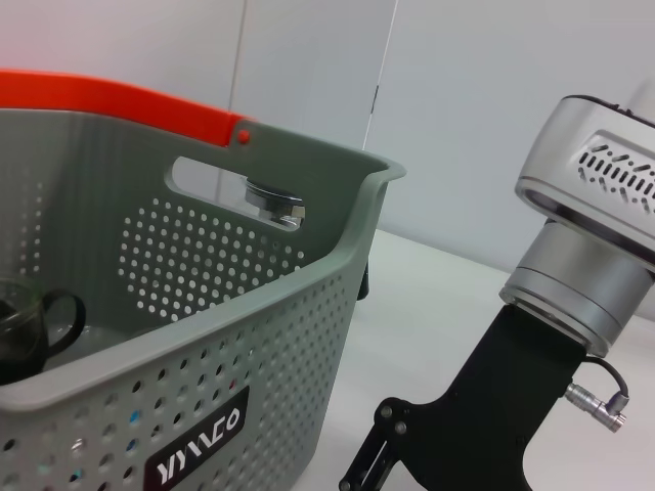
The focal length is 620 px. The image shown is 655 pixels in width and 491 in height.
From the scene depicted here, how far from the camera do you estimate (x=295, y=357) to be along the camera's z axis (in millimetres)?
285

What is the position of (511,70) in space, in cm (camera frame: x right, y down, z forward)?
(25.3, -23.9, 83.4)

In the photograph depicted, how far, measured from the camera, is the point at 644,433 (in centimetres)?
51.3

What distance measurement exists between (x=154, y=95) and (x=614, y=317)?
317 millimetres

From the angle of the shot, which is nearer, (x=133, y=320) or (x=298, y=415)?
(x=298, y=415)

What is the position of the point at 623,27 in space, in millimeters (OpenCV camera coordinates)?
(370, -272, 769)

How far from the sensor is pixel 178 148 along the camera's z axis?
430 millimetres

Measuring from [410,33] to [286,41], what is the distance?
0.285 meters

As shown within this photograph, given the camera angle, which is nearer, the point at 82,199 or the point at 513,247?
the point at 82,199

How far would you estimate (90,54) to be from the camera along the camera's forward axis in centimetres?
44.7

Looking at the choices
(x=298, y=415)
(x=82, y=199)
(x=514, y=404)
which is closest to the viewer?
(x=514, y=404)

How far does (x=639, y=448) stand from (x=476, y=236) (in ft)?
1.462

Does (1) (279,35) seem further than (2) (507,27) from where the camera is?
No

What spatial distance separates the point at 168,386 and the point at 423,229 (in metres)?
0.762

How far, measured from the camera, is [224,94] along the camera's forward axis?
23.46 inches

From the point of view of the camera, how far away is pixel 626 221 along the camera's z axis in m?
0.249

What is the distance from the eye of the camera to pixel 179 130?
1.401 ft

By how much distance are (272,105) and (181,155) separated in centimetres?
26.9

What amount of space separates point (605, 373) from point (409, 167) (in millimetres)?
421

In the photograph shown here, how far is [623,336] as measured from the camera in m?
0.720

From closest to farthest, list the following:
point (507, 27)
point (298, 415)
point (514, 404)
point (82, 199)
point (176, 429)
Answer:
point (176, 429) → point (514, 404) → point (298, 415) → point (82, 199) → point (507, 27)

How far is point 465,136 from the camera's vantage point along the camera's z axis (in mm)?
877

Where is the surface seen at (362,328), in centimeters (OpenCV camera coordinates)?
(4.0, 7.6, 59.3)
